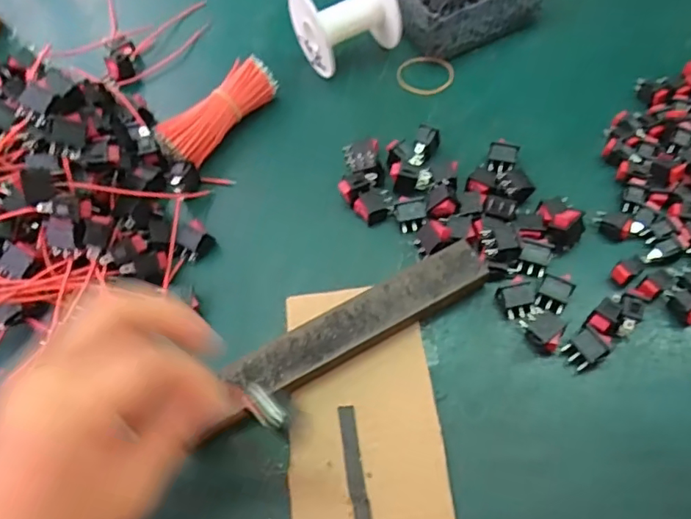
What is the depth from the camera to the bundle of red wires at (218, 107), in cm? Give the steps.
Edges: (170, 152), (265, 64)
Real span across the view ≈ 9.7 cm
Apparent span = √((265 − 170)² + (152 − 64)²) = 129 px
Focal length ≈ 530 px
Depth = focal length × real span ÷ apparent span = 530 × 9.7 ÷ 129 = 39.9 cm
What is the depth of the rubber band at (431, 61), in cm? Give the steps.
Edges: (395, 76), (455, 76)
Real span across the view ≈ 4.9 cm
Apparent span = 455 − 395 = 60 px
Depth = focal length × real span ÷ apparent span = 530 × 4.9 ÷ 60 = 43.3 cm
